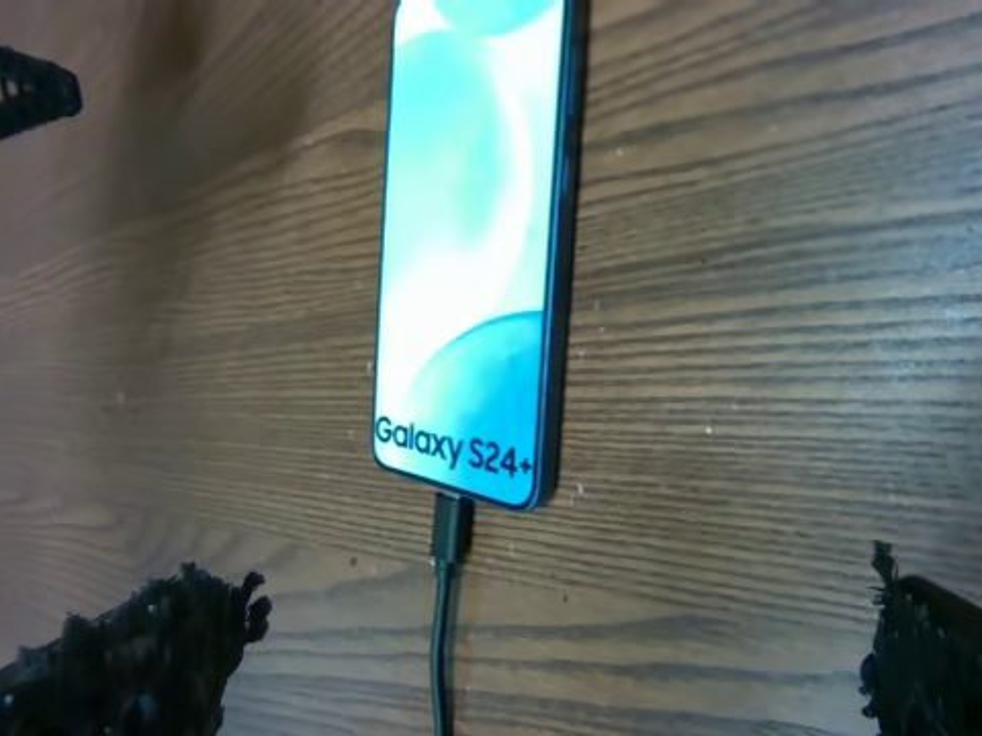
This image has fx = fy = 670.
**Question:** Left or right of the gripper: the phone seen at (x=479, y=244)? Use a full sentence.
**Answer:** Relative to the gripper, the phone seen at (x=479, y=244) is on the left.

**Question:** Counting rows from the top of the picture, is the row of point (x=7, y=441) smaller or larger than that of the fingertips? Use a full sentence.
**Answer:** The row number is smaller for point (x=7, y=441).

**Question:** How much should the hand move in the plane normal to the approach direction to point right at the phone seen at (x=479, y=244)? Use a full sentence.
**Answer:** The gripper should go 26 mm to the left and 22 mm up.

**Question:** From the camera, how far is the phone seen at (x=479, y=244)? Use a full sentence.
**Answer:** From where the picture was taken, the phone seen at (x=479, y=244) is about 198 mm away.

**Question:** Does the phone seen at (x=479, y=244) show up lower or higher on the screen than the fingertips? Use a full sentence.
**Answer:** In the picture, the phone seen at (x=479, y=244) appears higher than the fingertips.

